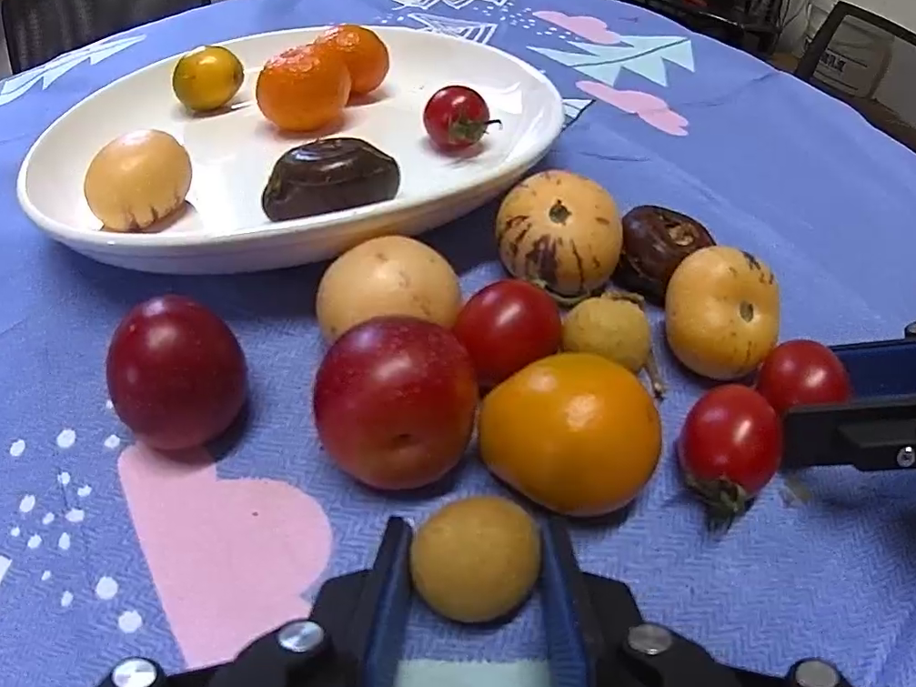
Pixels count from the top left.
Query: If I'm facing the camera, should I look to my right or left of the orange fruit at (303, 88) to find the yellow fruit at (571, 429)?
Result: left
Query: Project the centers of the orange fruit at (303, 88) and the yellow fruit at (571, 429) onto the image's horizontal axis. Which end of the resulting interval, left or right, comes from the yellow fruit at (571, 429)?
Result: right
